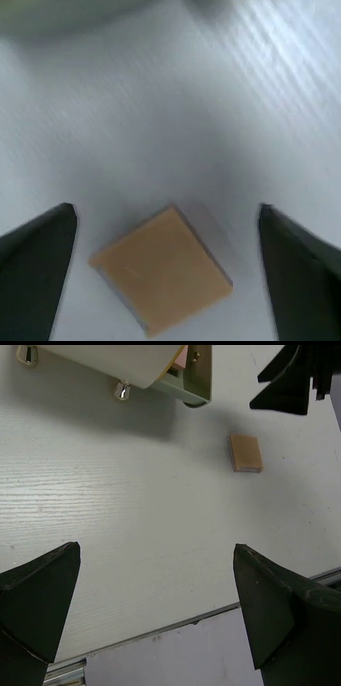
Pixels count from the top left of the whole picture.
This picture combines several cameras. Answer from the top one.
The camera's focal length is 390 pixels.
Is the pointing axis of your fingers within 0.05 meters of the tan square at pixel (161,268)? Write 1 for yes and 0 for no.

0

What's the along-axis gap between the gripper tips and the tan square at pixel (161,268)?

0.025 meters

